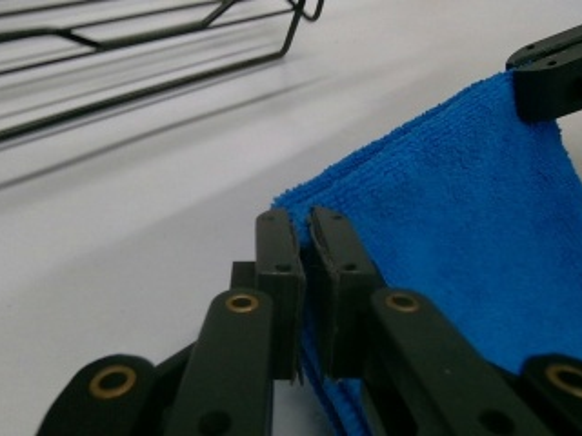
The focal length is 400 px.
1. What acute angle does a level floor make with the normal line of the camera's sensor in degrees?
53 deg
